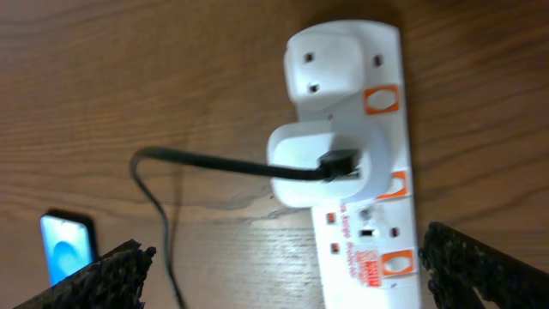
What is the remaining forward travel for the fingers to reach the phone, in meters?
Approximately 0.169 m.
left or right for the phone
Left.
